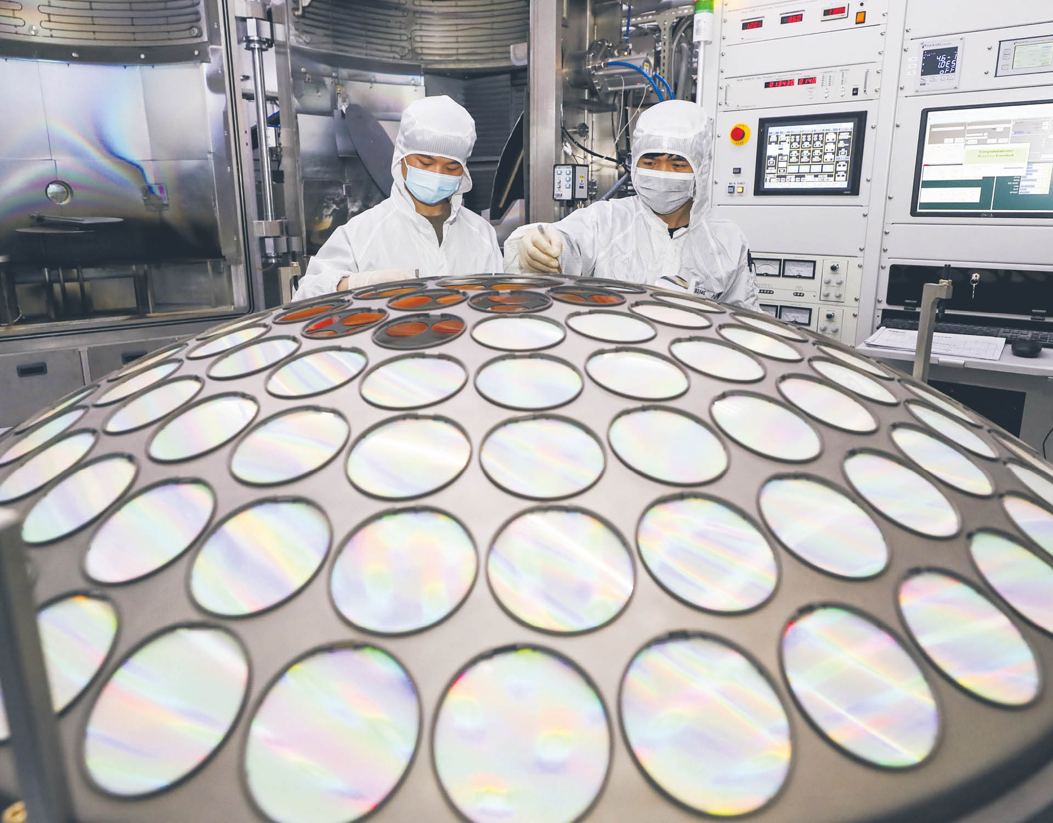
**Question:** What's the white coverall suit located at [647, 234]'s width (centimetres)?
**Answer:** 57.1

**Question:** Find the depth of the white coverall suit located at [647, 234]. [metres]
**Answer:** 2.081

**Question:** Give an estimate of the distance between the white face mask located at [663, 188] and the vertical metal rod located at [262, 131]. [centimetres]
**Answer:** 116.2

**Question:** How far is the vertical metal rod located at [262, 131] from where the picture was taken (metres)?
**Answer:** 2.355

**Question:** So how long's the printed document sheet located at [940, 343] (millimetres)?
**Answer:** 352

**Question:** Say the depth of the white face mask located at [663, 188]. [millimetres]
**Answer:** 1968

